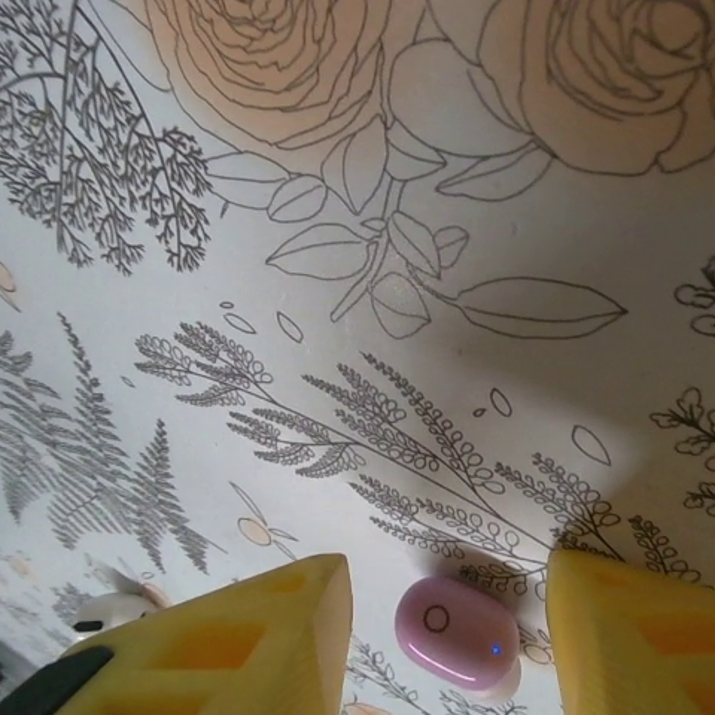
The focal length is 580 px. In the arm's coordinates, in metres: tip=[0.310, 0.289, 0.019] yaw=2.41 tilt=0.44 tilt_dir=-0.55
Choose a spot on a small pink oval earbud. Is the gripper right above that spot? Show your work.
Small pink oval earbud: at (456, 632)
Where the gripper would land: (452, 573)
Gap right in the image ≈ 0.003 m
Gap up in the image ≈ -0.007 m
Image right, in the arm's axes = (cos(yaw), sin(yaw)) = (cos(2.41), sin(2.41)) = (-0.744, 0.668)
Image up, in the arm's axes = (-sin(yaw), cos(yaw)) = (-0.668, -0.744)
Move = gap right × image right + gap up × image up = 0.003 × (-0.744, 0.668) + (-0.007) × (-0.668, -0.744) = (0.002, 0.007) m
Target = tip + move = (0.310, 0.289) + (0.002, 0.007) = (0.312, 0.296) m
Distance to move = √(0.002² + 0.007²) = 0.007 m
Lined up (within 0.02 m)? 0.007 < 0.02, so yes
